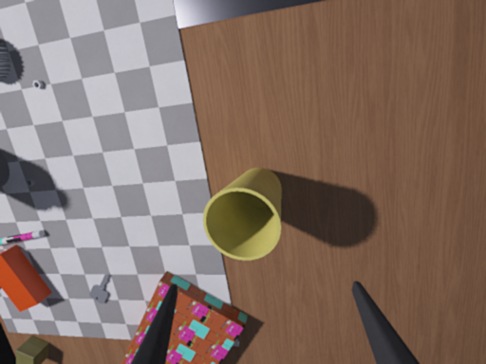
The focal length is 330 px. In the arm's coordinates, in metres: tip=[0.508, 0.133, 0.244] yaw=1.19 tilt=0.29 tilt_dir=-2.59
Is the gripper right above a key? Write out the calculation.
Key: at (100, 291)
Going straight down, the gripper lands at: (300, 151)
Error right in the picture ~ -0.284 m
Error up in the picture ~ -0.225 m
Picture right, in the arm's axes = (cos(yaw), sin(yaw)) = (cos(1.19), sin(1.19)) = (0.372, 0.928)
Picture up, in the arm's axes = (-sin(yaw), cos(yaw)) = (-0.928, 0.372)
Move = error right * picture right + error up * picture up = -0.284 * (0.372, 0.928) + (-0.225) * (-0.928, 0.372) = (0.103, -0.347) m
Goal = tip + move = (0.508, 0.133) + (0.103, -0.347) = (0.611, -0.214) m
Distance to move = sqrt(0.103**2 + (-0.347)**2) = 0.362 m
Lined up (within 0.02 m)? 0.362 >= 0.02, so no
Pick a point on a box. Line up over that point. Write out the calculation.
Box: at (193, 325)
Going straight down, the gripper lands at: (300, 151)
Error right in the picture ~ -0.130 m
Error up in the picture ~ -0.241 m
Picture right, in the arm's axes = (cos(yaw), sin(yaw)) = (cos(1.19), sin(1.19)) = (0.372, 0.928)
Picture up, in the arm's axes = (-sin(yaw), cos(yaw)) = (-0.928, 0.372)
Move = error right * picture right + error up * picture up = -0.130 * (0.372, 0.928) + (-0.241) * (-0.928, 0.372) = (0.175, -0.210) m
Goal = tip + move = (0.508, 0.133) + (0.175, -0.210) = (0.683, -0.077) m
Distance to move = sqrt(0.175**2 + (-0.210)**2) = 0.273 m
Lined up to begin with (within 0.02 m)? 0.273 >= 0.02, so no
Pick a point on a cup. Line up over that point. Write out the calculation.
Cup: at (246, 215)
Going straight down, the gripper lands at: (300, 151)
Error right in the picture ~ -0.055 m
Error up in the picture ~ -0.068 m
Picture right, in the arm's axes = (cos(yaw), sin(yaw)) = (cos(1.19), sin(1.19)) = (0.372, 0.928)
Picture up, in the arm's axes = (-sin(yaw), cos(yaw)) = (-0.928, 0.372)
Move = error right * picture right + error up * picture up = -0.055 * (0.372, 0.928) + (-0.068) * (-0.928, 0.372) = (0.043, -0.076) m
Goal = tip + move = (0.508, 0.133) + (0.043, -0.076) = (0.551, 0.057) m
Distance to move = sqrt(0.043**2 + (-0.076)**2) = 0.087 m
Lined up to begin with (within 0.02 m)? 0.087 >= 0.02, so no
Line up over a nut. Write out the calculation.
Nut: at (36, 84)
Going straight down, the gripper lands at: (300, 151)
Error right in the picture ~ -0.320 m
Error up in the picture ~ 0.071 m
Picture right, in the arm's axes = (cos(yaw), sin(yaw)) = (cos(1.19), sin(1.19)) = (0.372, 0.928)
Picture up, in the arm's axes = (-sin(yaw), cos(yaw)) = (-0.928, 0.372)
Move = error right * picture right + error up * picture up = -0.320 * (0.372, 0.928) + 0.071 * (-0.928, 0.372) = (-0.185, -0.271) m
Goal = tip + move = (0.508, 0.133) + (-0.185, -0.271) = (0.323, -0.138) m
Distance to move = sqrt((-0.185)**2 + (-0.271)**2) = 0.328 m
Lined up to begin with (within 0.02 m)? 0.328 >= 0.02, so no
